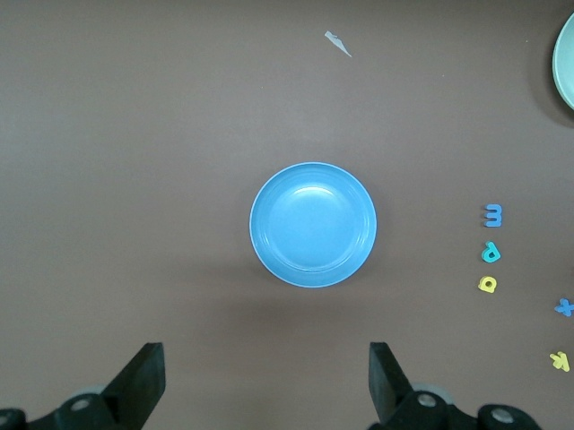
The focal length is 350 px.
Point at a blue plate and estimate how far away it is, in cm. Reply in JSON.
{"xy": [314, 217], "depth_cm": 55.8}
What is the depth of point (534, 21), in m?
0.537
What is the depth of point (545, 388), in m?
0.586
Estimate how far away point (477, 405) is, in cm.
58.9
